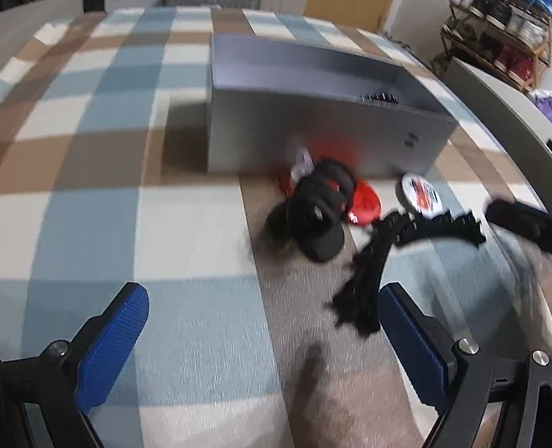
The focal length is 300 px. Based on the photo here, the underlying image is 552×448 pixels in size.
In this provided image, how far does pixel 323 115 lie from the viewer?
0.532ft

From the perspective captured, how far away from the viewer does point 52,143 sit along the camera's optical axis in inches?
6.82

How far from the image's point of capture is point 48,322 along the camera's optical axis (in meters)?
0.107

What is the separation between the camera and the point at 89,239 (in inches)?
5.48

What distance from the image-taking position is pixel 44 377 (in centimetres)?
4.9

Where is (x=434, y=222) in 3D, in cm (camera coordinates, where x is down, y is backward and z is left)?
(0.0, -19.0, -11.4)

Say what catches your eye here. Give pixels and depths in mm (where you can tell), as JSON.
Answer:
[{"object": "shoe rack", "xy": [502, 24]}, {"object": "black toothed headband", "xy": [371, 256], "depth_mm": 161}, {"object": "white badge", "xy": [421, 191], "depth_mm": 211}, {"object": "red badge", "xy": [366, 205], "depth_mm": 189}, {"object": "silver box", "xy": [310, 138], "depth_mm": 175}]

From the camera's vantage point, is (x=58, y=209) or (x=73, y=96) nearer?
(x=58, y=209)

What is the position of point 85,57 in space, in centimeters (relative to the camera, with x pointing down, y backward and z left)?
(-20.3, -26.3, 23.3)

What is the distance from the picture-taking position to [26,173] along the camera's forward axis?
152 mm

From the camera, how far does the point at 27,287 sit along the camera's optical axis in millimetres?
113

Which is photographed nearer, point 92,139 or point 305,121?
point 305,121

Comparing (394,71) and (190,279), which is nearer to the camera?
(190,279)

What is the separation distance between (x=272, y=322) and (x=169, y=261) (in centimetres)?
6.0

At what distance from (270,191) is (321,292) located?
73 millimetres

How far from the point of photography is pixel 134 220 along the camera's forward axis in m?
0.154

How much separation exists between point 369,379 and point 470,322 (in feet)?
0.288

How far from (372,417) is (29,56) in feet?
1.706
